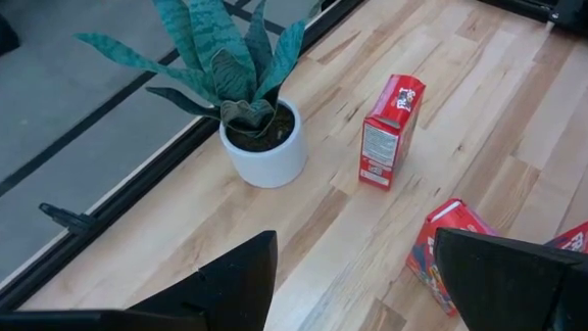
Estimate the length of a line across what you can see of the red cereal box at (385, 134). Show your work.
Real size ≈ 13.5 cm
Opposite edges: (371, 184), (403, 75)
Size in the image = √((403 − 371)² + (184 − 75)²) = 114 px
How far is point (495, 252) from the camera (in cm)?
7.6
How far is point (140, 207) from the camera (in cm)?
42.4
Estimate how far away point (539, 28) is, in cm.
56.5
